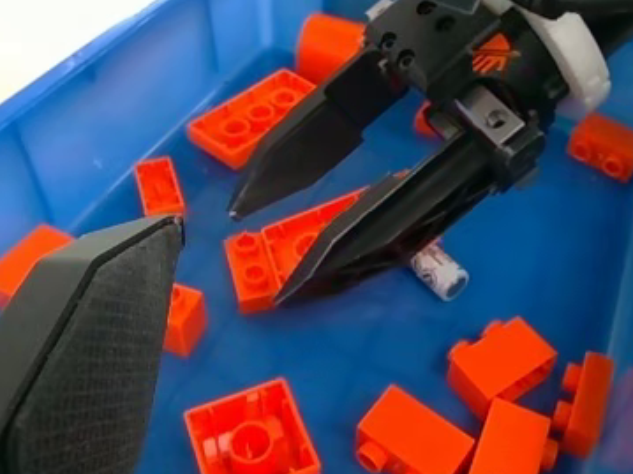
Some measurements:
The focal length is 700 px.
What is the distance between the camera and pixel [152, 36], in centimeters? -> 28 cm
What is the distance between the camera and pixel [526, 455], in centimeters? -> 20 cm
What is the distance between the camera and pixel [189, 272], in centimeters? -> 26 cm
